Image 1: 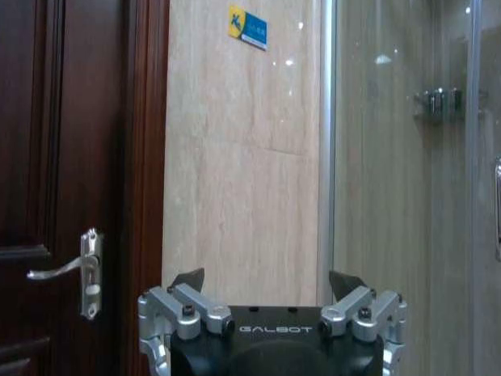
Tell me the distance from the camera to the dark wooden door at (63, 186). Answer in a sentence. The depth is 0.554 m.
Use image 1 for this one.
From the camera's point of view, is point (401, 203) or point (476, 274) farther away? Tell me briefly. Farther: point (401, 203)
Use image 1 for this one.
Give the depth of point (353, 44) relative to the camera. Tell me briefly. 0.816 m.
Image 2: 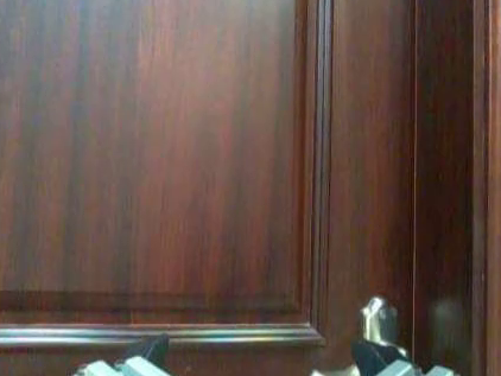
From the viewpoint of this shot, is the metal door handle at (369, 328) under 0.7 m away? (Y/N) Y
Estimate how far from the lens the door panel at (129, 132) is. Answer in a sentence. I'd estimate 0.430 m.
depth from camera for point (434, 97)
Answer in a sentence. It's 0.462 m away.
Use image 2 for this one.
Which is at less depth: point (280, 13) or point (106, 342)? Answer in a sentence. That would be point (106, 342).
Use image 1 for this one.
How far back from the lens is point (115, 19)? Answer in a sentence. That's 0.610 m.
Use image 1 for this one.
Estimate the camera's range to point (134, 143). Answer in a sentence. Point (134, 143) sits about 0.533 m away.
